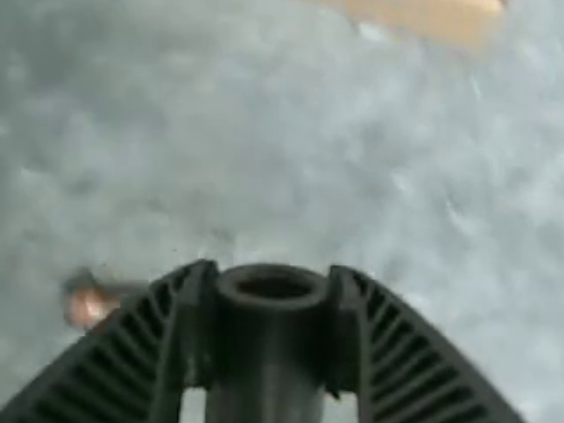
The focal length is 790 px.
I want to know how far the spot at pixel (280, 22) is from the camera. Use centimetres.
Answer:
32.5 cm.
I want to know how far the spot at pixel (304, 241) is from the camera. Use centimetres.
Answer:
31.1 cm.
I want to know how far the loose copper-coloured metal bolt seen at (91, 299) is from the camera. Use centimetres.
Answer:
30.1 cm.
